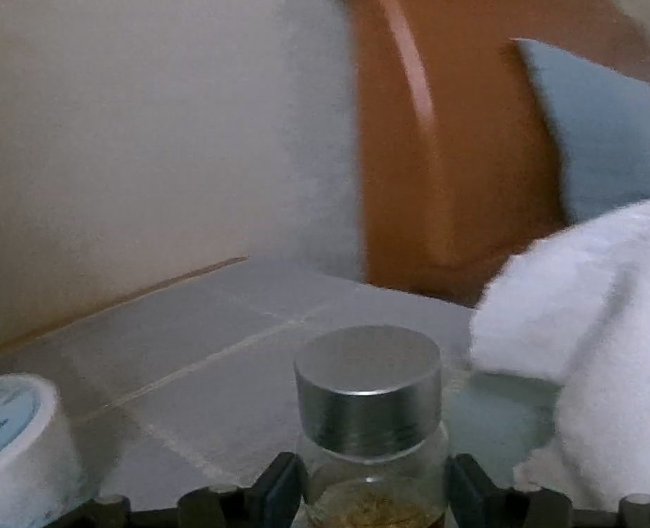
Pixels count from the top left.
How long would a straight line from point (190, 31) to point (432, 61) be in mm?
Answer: 252
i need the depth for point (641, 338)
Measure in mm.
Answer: 140
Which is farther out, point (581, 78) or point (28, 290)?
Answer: point (581, 78)
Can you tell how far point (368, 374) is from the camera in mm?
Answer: 123
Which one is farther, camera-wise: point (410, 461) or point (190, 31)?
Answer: point (190, 31)
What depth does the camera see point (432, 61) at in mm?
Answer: 511
